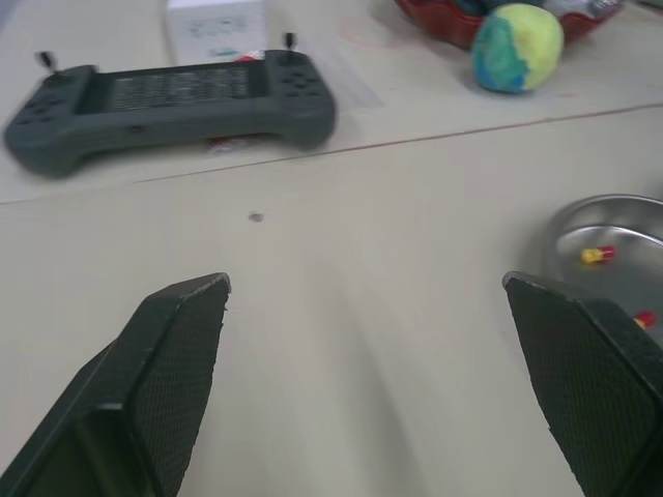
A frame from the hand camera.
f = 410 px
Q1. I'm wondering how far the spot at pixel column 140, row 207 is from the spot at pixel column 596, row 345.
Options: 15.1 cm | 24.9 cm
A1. 24.9 cm

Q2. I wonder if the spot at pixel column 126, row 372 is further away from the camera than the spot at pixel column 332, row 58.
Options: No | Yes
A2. No

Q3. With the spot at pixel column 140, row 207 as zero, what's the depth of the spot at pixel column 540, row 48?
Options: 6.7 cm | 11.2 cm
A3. 6.7 cm

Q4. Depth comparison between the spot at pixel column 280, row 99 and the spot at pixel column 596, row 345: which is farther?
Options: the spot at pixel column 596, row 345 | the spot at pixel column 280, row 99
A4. the spot at pixel column 280, row 99

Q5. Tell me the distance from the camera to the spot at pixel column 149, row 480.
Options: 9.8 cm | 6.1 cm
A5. 6.1 cm

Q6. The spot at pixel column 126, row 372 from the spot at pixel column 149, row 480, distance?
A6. 1.7 cm

